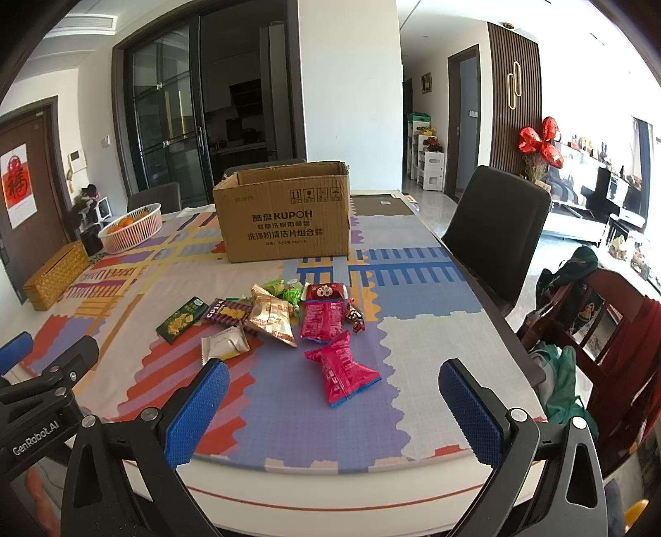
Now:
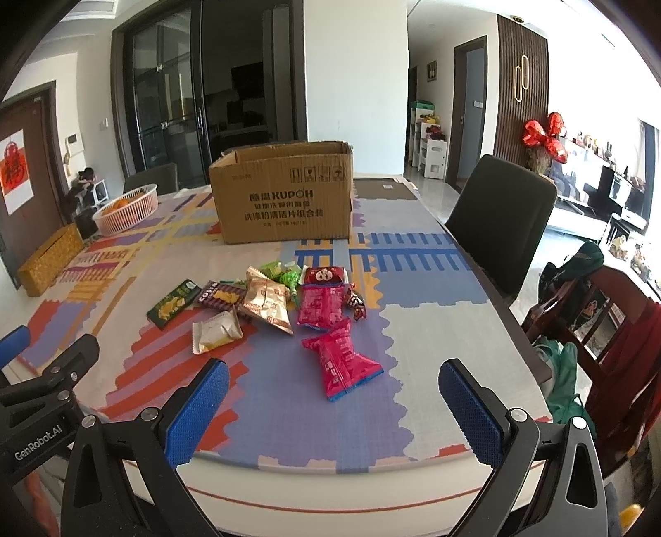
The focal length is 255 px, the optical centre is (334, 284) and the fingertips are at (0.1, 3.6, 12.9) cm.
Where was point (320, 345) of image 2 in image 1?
[322, 356]
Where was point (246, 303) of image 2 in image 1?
[251, 319]
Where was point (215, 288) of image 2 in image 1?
[222, 305]
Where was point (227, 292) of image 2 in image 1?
[233, 308]
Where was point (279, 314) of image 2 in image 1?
[283, 328]
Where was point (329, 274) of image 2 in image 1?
[329, 290]
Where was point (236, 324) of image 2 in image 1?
[243, 339]
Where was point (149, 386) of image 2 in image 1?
[160, 396]
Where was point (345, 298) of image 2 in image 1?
[344, 312]
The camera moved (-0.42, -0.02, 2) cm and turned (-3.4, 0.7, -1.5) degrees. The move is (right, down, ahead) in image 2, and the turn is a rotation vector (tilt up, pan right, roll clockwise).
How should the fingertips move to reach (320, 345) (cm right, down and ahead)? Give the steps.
In image 1: (322, 356)
Lens distortion: small
Corrected for the turn = (322, 356) rotated by (3.4, -0.7, 1.5) degrees = (317, 340)
Disparity in y = 340 - 345 = -5 px, too small to triangulate
Depth ≈ 23.5 cm
Right of the camera = (x - centre x) * depth / focal length = (320 - 334) * 23.5 / 255 = -1.3 cm
Down from the camera = (y - centre y) * depth / focal length = (345 - 284) * 23.5 / 255 = 5.6 cm
Offset = (right, down, depth) - fingertips = (-1.3, 5.6, 23.5) - (0.1, 3.6, 12.9) = (-1.4, 2.0, 10.6) cm
Is that point where the fingertips would close? no
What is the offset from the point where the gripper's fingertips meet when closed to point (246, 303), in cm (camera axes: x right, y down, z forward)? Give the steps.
In image 1: (251, 319)
Lens distortion: small
Corrected for the turn = (251, 319) rotated by (3.4, -0.7, 1.5) degrees = (247, 302)
Disparity in x = 247 - 246 = 1 px, too small to triangulate
Depth ≈ 25.2 cm
Right of the camera ≈ -9.1 cm
Down from the camera ≈ 2.0 cm
Offset = (right, down, depth) - fingertips = (-9.1, 2.0, 25.2) - (0.1, 3.6, 12.9) = (-9.2, -1.6, 12.3) cm
Is that point where the fingertips would close? no
